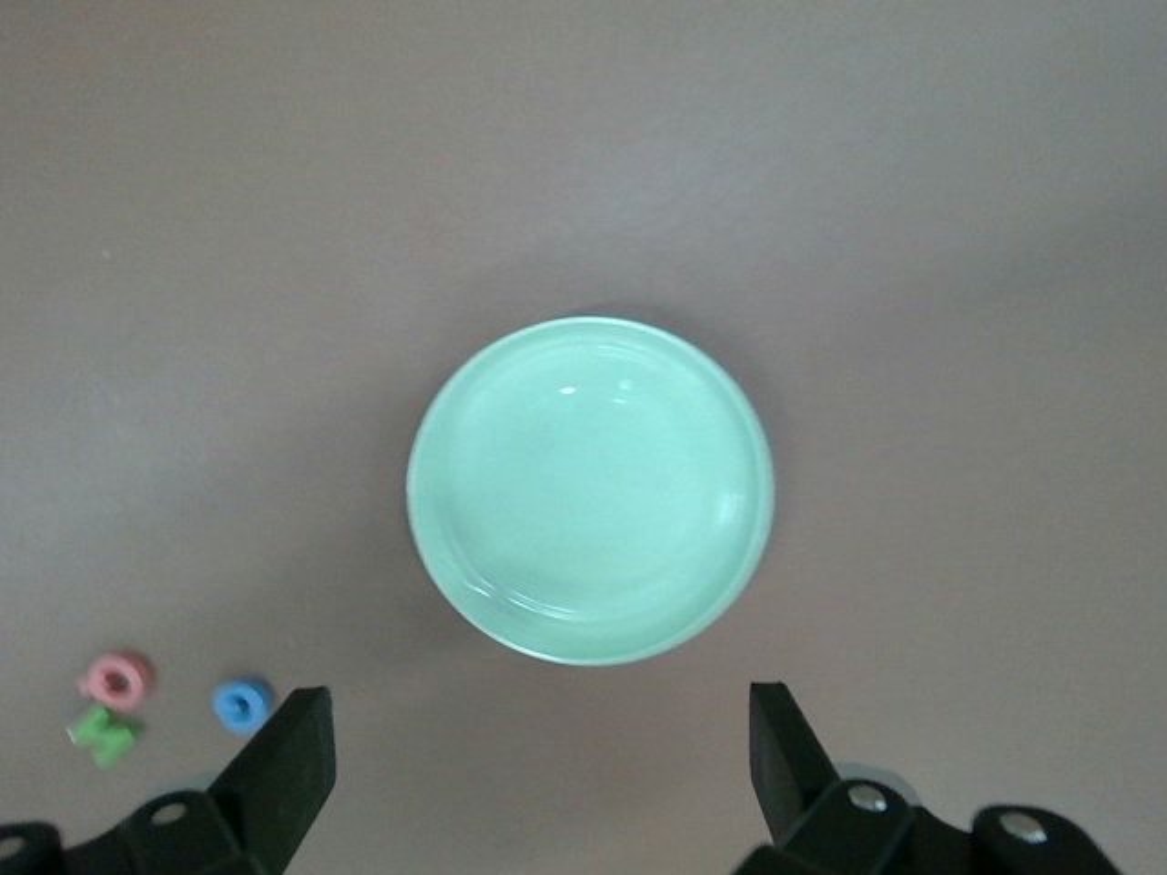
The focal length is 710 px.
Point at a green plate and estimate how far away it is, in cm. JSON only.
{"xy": [589, 487], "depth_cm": 40.9}
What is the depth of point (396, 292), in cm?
38.8
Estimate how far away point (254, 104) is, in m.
0.367
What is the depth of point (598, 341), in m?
0.385
